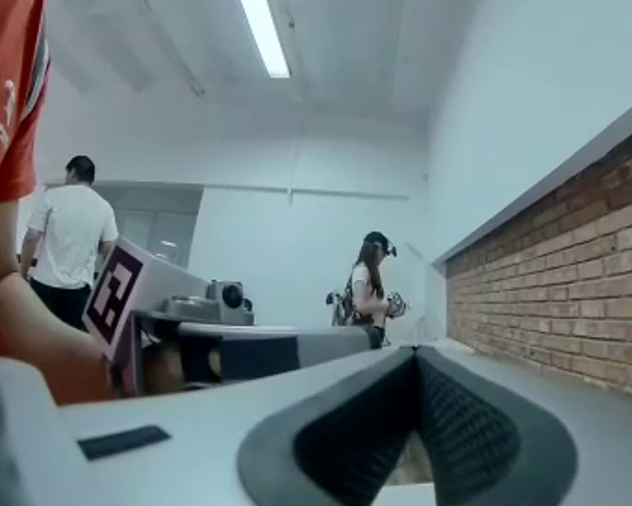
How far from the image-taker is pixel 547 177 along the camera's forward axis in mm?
618

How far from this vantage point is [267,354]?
140mm

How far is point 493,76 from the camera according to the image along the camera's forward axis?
0.944 meters

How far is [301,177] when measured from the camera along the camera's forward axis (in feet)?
9.742

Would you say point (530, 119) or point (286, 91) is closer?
point (530, 119)

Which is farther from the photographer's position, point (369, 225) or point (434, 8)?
point (369, 225)

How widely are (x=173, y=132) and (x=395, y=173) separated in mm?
2757

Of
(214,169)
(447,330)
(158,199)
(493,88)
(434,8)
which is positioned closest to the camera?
(493,88)

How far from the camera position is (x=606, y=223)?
48.3 cm

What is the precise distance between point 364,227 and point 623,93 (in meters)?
2.518

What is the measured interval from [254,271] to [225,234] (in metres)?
0.511

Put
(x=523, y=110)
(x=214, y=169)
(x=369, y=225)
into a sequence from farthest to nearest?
(x=214, y=169), (x=369, y=225), (x=523, y=110)

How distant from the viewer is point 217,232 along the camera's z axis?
3038 mm

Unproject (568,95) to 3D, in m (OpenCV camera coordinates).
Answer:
(0.645, -0.418, 0.465)

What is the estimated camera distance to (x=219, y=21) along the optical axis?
224.4 centimetres

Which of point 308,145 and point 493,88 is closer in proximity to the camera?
point 493,88

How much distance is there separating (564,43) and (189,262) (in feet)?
10.955

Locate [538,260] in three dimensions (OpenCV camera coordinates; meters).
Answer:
(0.840, 0.056, 0.858)

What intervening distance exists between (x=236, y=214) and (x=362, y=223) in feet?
4.326

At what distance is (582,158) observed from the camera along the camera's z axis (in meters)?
0.478

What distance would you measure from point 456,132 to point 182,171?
2973 mm

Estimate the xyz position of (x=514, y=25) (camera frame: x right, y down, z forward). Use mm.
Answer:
(725, -917, 696)

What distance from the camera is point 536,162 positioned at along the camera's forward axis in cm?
66.0
